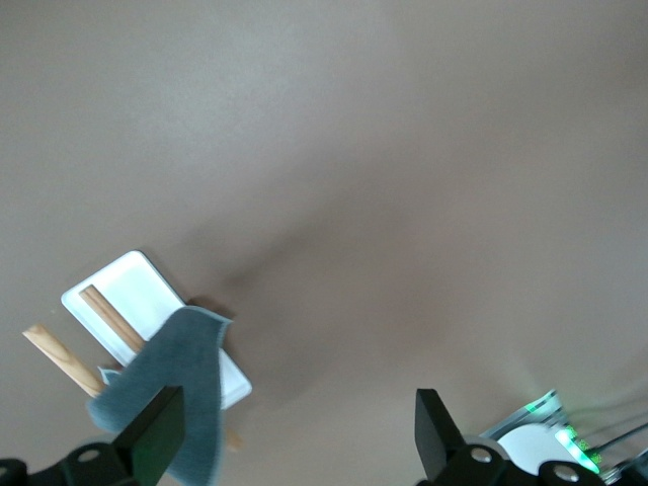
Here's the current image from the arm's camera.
Do you think pixel (542, 252) or pixel (618, 365) is closer to the camera?
pixel (542, 252)
Can you tell how far pixel (442, 306) is from the camera in inches?
22.2 inches
Estimate how far from the lens pixel (518, 449) is. In inches, please.
24.3 inches
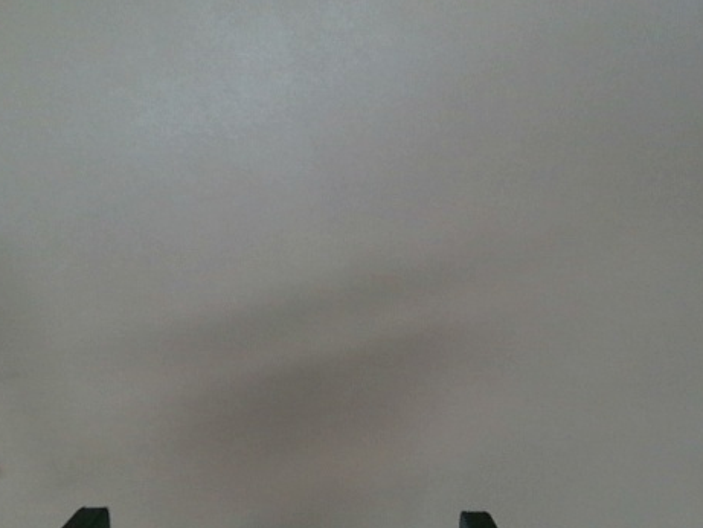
Can you tell how far pixel (311, 307) is from the camera in inches?
21.7 inches
Estimate how far from the lens pixel (112, 383) is. In inches, please.
21.4 inches
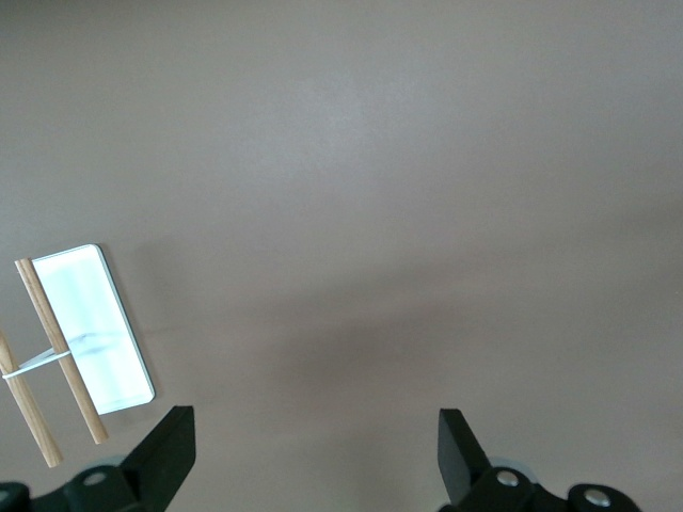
Can you tell how far pixel (412, 376) is from the camera in inches?
23.2 inches
Estimate how far from the lens pixel (168, 262) is. In inches, please.
22.1 inches
